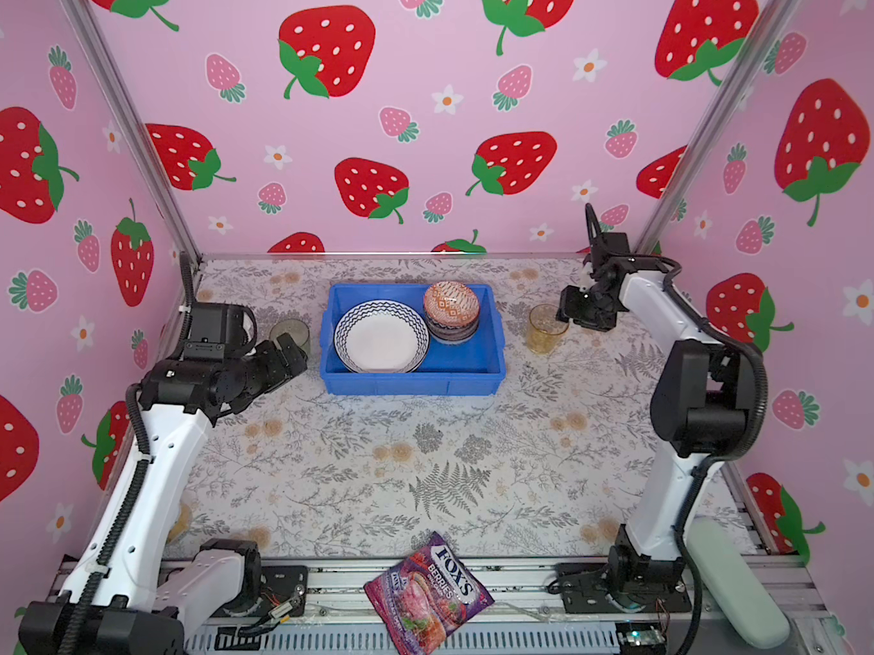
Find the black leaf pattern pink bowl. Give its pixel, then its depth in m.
(455, 340), 0.994 m
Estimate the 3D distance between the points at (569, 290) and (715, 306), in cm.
34.8
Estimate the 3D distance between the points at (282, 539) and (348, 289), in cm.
51.2
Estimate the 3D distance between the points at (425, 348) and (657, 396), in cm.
49.5
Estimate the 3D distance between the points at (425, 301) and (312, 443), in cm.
36.7
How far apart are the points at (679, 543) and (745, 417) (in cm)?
20.2
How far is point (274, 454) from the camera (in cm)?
90.5
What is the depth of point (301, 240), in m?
1.25
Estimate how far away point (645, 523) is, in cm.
64.1
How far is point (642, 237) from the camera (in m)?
1.23
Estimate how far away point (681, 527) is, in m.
0.62
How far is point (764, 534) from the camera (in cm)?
86.1
